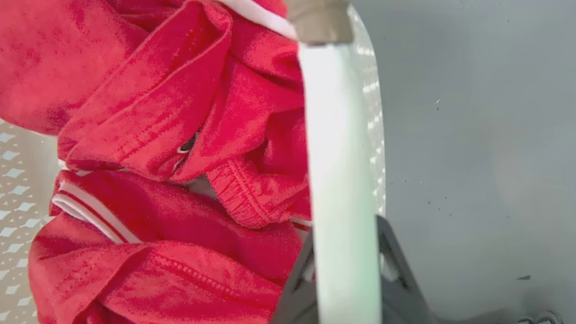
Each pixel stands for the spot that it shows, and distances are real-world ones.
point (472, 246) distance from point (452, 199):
6 cm
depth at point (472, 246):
42 cm
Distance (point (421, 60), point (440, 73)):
2 cm
